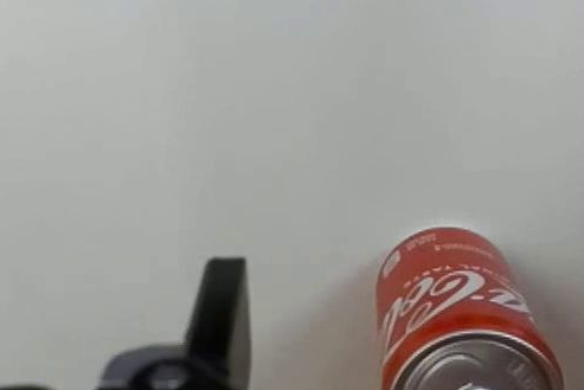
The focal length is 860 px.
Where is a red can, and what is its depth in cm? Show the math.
Location: (449, 294)
Edge pixels: (382, 357), (550, 348)
Size in the image = √((550 - 382)² + (357 - 348)²) = 168 px
True size ≈ 5.2 cm
Depth = focal length × true size / size in the image = 860 × 5.2 / 168 = 26.6 cm
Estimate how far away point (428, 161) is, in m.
0.352
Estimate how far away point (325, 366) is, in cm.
37.6
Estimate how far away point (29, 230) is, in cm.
36.2
